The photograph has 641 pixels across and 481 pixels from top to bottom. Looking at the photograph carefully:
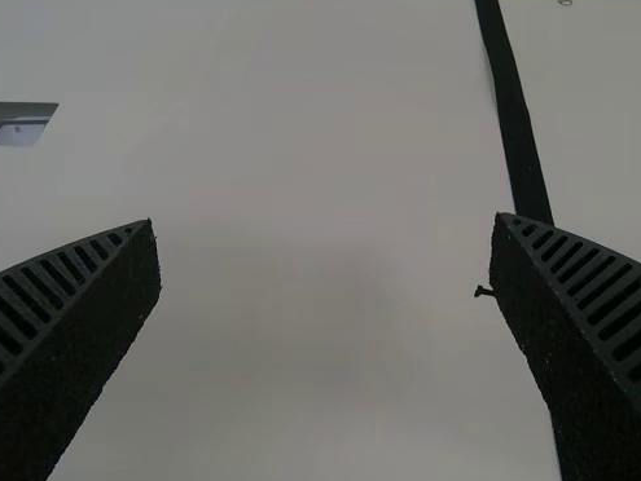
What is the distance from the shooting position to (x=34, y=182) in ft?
1.22

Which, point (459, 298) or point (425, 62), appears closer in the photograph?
point (459, 298)

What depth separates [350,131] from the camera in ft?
1.27

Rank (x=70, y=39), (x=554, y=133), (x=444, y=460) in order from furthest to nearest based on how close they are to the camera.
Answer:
(x=70, y=39)
(x=554, y=133)
(x=444, y=460)

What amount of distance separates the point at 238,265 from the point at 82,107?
0.21m

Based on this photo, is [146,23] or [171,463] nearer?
[171,463]

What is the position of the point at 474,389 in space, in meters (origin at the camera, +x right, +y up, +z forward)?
(0.083, -0.080, 0.267)

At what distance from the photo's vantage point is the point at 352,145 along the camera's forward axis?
1.245 ft

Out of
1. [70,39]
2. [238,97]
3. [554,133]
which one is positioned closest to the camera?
[554,133]

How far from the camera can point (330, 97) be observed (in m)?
0.41

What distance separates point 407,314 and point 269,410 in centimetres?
9.3

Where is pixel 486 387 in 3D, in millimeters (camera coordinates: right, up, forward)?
(89, -79, 267)

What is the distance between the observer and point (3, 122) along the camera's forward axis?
41.2 cm

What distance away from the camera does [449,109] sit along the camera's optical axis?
0.40 metres

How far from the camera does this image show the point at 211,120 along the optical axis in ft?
1.32

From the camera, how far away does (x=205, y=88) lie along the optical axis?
426 millimetres

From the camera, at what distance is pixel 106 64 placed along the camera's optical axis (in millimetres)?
452

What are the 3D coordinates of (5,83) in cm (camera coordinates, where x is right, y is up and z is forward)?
(-26.4, 13.3, 44.2)

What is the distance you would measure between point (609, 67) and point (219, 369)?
403 mm

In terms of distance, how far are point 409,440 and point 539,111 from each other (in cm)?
27.8

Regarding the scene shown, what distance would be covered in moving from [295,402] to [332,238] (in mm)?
108

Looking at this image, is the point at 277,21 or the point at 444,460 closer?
the point at 444,460

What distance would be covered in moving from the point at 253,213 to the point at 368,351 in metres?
0.12
